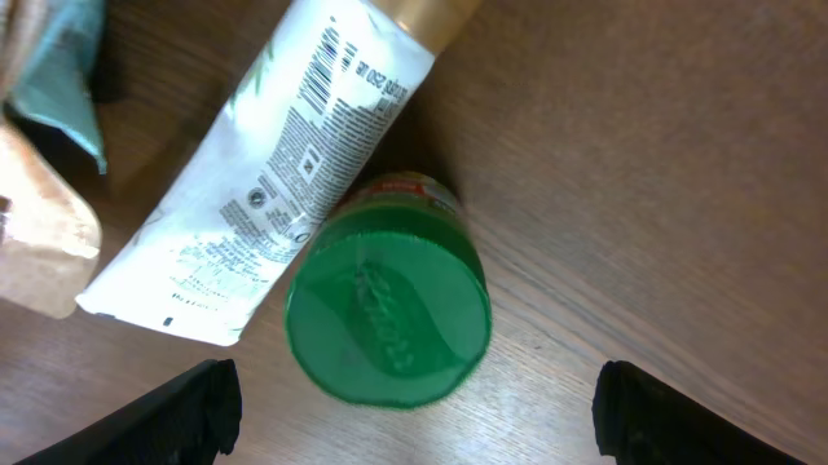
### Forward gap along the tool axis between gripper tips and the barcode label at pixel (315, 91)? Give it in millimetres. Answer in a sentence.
Along the tool axis, the barcode label at pixel (315, 91) sits beyond the tool tip by 83 millimetres.

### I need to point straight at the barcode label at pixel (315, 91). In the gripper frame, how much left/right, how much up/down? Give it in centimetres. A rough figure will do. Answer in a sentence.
In the gripper's frame, pointing the fingers straight at the barcode label at pixel (315, 91) calls for a shift of 3 centimetres left and 5 centimetres up.

